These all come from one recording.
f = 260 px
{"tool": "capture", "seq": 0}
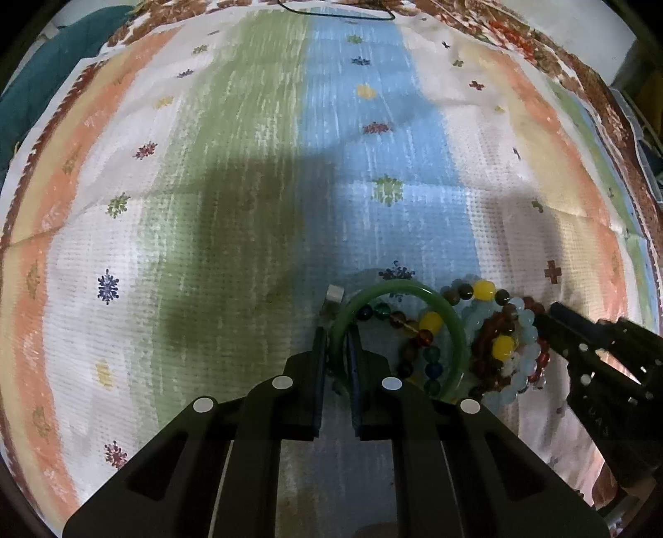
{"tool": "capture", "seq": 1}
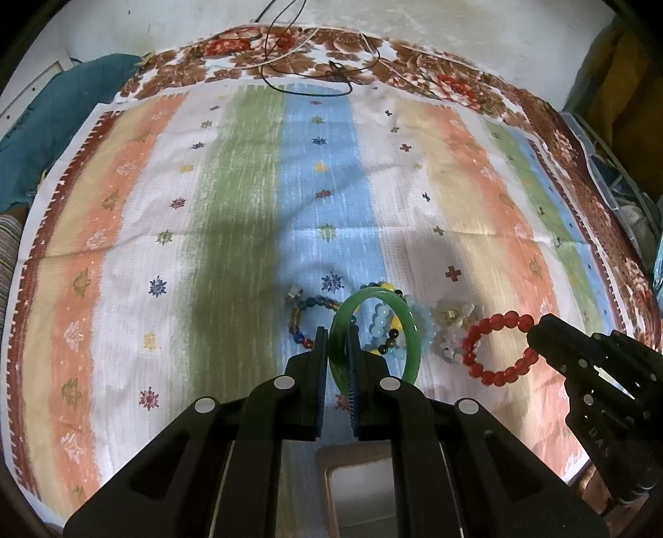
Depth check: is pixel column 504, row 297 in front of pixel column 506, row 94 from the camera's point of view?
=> Yes.
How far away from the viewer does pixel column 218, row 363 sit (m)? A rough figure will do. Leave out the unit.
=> 0.20
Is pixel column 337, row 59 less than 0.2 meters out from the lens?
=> No.
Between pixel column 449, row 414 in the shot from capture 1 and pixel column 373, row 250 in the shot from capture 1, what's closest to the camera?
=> pixel column 449, row 414 in the shot from capture 1
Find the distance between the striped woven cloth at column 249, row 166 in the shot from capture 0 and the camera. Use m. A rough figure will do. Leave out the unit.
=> 0.15
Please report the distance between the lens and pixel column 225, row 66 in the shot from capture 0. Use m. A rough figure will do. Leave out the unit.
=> 0.18
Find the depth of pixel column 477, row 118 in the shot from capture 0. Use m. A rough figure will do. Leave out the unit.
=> 0.18
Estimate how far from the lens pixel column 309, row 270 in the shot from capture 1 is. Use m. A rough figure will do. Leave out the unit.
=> 0.26
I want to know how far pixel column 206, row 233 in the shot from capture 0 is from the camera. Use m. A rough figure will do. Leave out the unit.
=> 0.14
